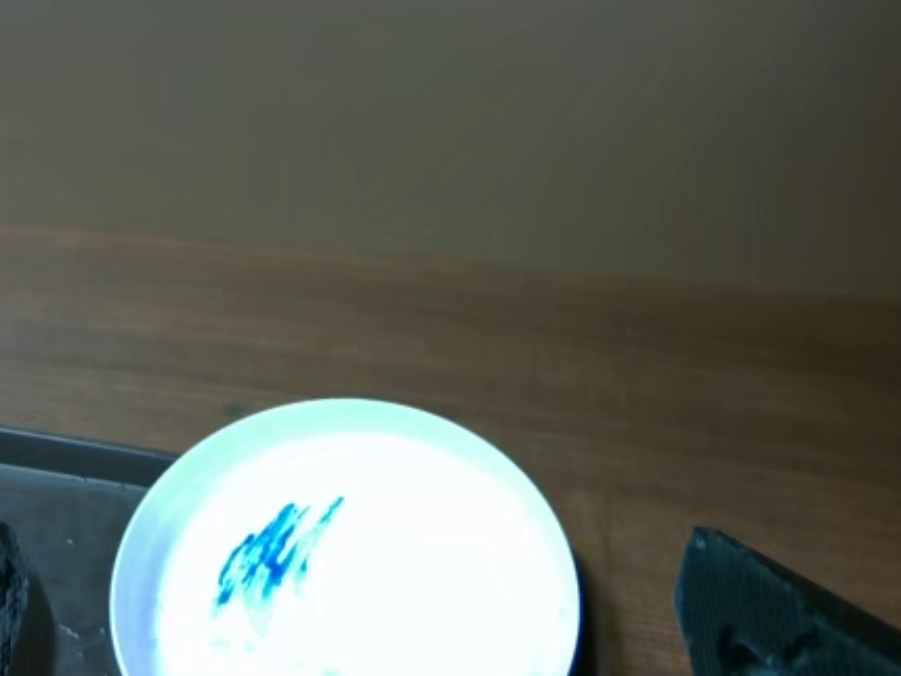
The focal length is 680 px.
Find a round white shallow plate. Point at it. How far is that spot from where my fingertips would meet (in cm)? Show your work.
Where the fingertips would meet: pixel (349, 558), depth ~ 9.5 cm
Round white shallow plate: pixel (345, 559), depth ~ 29.9 cm
Ahead = object depth - fingertip depth = 29.9 - 9.5 = 20.4 cm
Right of the fingertips ~ -0.2 cm
Down from the fingertips ~ 7.6 cm
Distance = sqrt(ahead**2 + right**2 + down**2) = sqrt(20.4**2 + (-0.2)**2 + 7.6**2) = 21.8 cm
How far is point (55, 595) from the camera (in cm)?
29.4
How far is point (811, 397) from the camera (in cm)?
45.0
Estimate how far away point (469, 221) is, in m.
0.606
